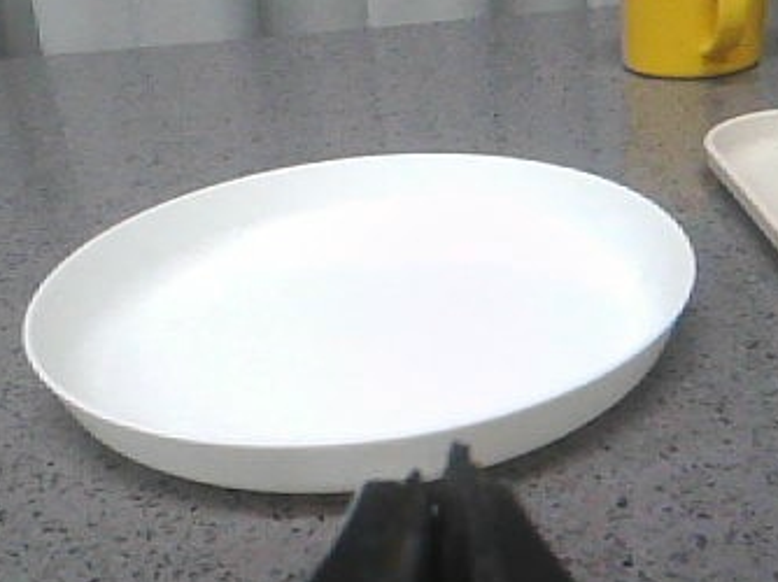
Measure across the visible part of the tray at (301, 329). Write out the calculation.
Actual span ~ 17.1 cm
Edge pixels: (42, 380), (693, 258)
Span in pixels = sqrt((693 - 42)**2 + (380 - 258)**2) = 662 px
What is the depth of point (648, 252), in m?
0.333
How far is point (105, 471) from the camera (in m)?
0.275
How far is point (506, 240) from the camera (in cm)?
37.2
